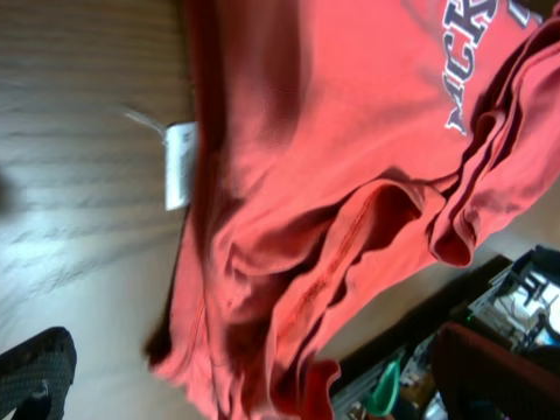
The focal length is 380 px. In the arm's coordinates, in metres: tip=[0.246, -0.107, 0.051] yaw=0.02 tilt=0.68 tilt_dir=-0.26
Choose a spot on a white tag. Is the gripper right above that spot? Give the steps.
White tag: pixel (179, 163)
Going straight down, the gripper lands at: (144, 223)
Gap right in the picture: about 0.016 m
Gap up in the picture: about 0.019 m
Picture right, in the arm's axes = (cos(yaw), sin(yaw)) = (cos(0.02), sin(0.02)) = (1.000, 0.020)
Picture up, in the arm's axes = (-sin(yaw), cos(yaw)) = (-0.020, 1.000)
Move = gap right * picture right + gap up * picture up = 0.016 * (1.000, 0.020) + 0.019 * (-0.020, 1.000) = (0.016, 0.019) m
Target = tip + move = (0.246, -0.107) + (0.016, 0.019) = (0.262, -0.088) m
Distance to move = sqrt(0.016^2 + 0.019^2) = 0.025 m
Lined up (within 0.02 m)? 0.025 >= 0.02, so no
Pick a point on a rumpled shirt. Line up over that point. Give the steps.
Rumpled shirt: pixel (345, 175)
Going straight down, the gripper lands at: (144, 223)
Gap right in the picture: about 0.084 m
Gap up in the picture: about -0.002 m
Picture right, in the arm's axes = (cos(yaw), sin(yaw)) = (cos(0.02), sin(0.02)) = (1.000, 0.020)
Picture up, in the arm's axes = (-sin(yaw), cos(yaw)) = (-0.020, 1.000)
Move = gap right * picture right + gap up * picture up = 0.084 * (1.000, 0.020) + (-0.002) * (-0.020, 1.000) = (0.084, 0.000) m
Target = tip + move = (0.246, -0.107) + (0.084, 0.000) = (0.330, -0.107) m
Distance to move = sqrt(0.084^2 + 0.000^2) = 0.084 m
Lined up to begin with (within 0.02 m)? 0.084 >= 0.02, so no
